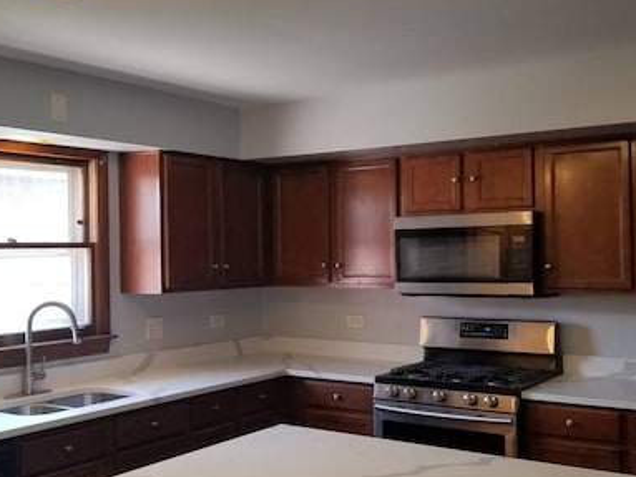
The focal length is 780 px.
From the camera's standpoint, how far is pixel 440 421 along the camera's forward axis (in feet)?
12.2

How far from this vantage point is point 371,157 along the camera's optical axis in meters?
4.41

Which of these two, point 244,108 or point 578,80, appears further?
point 244,108

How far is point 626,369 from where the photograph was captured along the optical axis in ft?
12.7

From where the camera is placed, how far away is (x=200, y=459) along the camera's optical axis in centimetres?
235

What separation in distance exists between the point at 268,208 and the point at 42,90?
1706 millimetres

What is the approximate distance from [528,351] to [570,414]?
0.64 m

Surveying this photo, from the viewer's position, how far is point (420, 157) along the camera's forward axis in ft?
13.8

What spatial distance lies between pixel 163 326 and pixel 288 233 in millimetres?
924

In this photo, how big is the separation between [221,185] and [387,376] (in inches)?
56.5

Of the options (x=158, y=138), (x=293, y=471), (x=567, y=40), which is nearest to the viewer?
(x=293, y=471)

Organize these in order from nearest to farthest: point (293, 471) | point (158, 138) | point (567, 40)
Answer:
point (293, 471)
point (567, 40)
point (158, 138)

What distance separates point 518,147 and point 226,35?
1661 mm

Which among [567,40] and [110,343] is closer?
[567,40]

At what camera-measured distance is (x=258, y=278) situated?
4.64 meters

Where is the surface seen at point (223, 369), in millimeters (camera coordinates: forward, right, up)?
(4250, -520, -719)

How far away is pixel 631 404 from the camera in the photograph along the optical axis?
330 centimetres

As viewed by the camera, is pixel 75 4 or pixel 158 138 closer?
pixel 75 4

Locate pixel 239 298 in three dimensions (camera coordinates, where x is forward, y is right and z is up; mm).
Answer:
(4940, -498, -380)

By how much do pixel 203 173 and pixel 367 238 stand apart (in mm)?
986

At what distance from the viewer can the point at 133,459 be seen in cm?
339

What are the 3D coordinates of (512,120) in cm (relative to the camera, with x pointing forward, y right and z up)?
(372, 92, 56)

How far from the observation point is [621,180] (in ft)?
11.9
